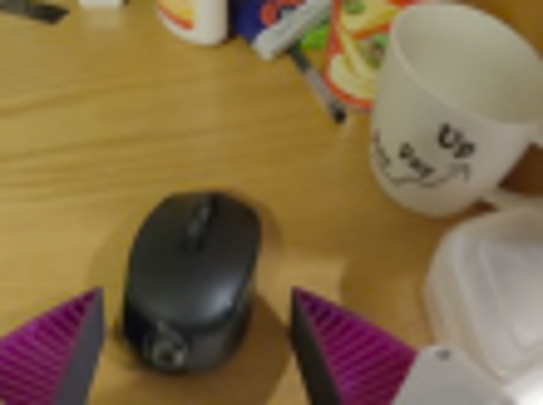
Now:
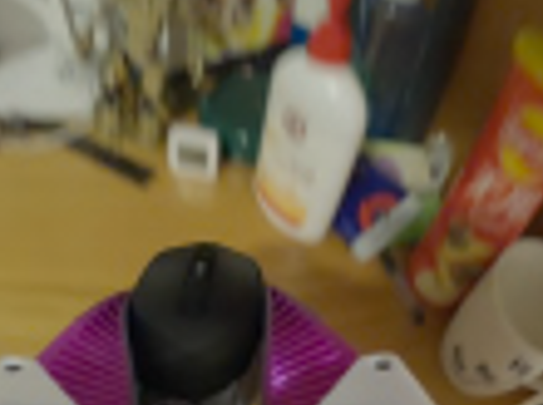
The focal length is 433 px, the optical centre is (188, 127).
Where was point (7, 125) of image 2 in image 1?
out of view
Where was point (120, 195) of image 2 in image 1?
[33, 33]
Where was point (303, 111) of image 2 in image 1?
out of view
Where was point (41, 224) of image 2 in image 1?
out of view
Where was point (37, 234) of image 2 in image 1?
out of view
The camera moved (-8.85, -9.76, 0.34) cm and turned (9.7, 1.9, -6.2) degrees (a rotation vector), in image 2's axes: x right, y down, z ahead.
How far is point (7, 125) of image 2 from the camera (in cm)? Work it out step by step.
Same point in image 1: out of view, so can't triangulate
Depth by eye ≈ 42.6 cm
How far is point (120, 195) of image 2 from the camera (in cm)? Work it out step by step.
Same point in image 1: (33, 33)
Lens distortion: too large to triangulate
Depth by eye ≈ 37.6 cm
